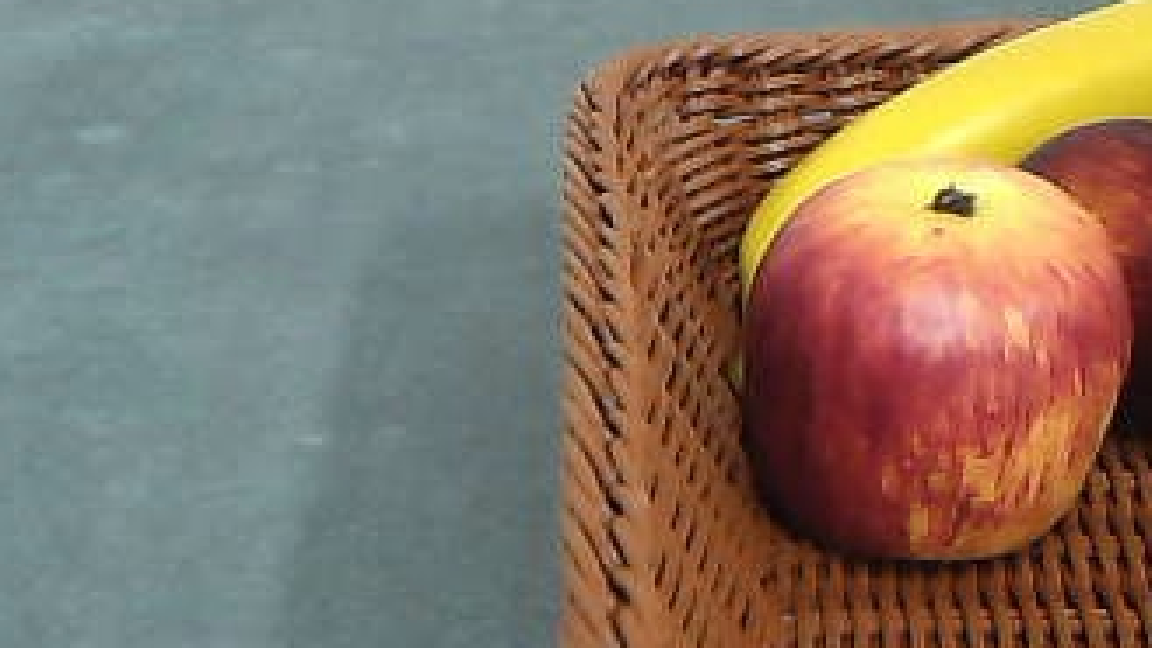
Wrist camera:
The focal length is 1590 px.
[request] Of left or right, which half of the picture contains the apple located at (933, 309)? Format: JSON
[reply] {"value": "right"}
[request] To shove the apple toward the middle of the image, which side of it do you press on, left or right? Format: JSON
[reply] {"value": "right"}
